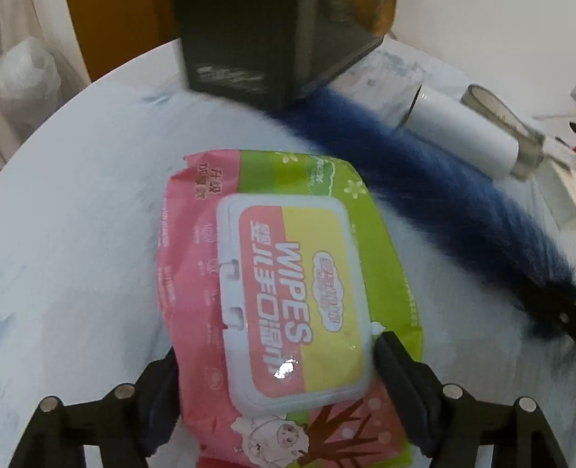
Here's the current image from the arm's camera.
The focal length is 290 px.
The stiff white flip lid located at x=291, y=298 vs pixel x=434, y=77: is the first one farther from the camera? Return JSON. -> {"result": false}
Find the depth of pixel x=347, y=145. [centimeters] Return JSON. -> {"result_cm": 19.2}
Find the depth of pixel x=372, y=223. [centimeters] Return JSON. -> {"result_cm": 12.6}
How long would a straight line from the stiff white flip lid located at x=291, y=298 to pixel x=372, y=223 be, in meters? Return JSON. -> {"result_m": 0.055}
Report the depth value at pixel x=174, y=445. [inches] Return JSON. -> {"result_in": 3.7}
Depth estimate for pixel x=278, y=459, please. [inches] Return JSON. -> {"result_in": 2.9}
